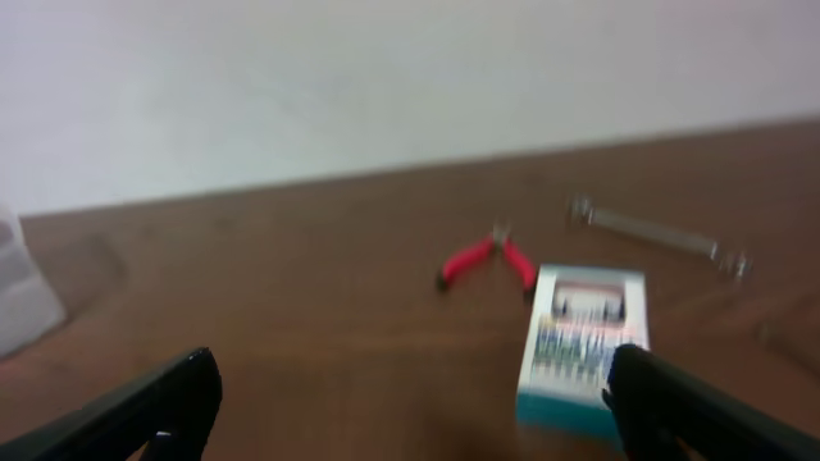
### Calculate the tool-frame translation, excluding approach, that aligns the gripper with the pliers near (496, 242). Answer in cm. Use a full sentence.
To center the pliers near (496, 242) on the tool axis, the gripper moves 8.8 cm to the right and 11.5 cm down.

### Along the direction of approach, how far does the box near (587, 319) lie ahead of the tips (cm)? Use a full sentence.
For the fingertips to be even with the box near (587, 319), the arm must advance 16.6 cm.

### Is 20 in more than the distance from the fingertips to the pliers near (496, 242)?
yes

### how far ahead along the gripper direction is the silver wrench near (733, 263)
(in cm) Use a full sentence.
Moving straight along its axis, the tool tip reaches the level of the silver wrench near (733, 263) after 22.8 cm.

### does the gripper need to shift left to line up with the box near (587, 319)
no

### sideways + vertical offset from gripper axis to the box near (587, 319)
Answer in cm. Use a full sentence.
The sideways and vertical offset from the gripper's axis to the box near (587, 319) is 12.5 cm to the right and 10.6 cm down.

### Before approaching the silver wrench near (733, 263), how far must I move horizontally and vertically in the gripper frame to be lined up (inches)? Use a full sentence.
The in-plane displacement from the gripper axis to the silver wrench near (733, 263) amounts to 10.6 in to the right and 3.8 in down.

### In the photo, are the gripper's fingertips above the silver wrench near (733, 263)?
No.

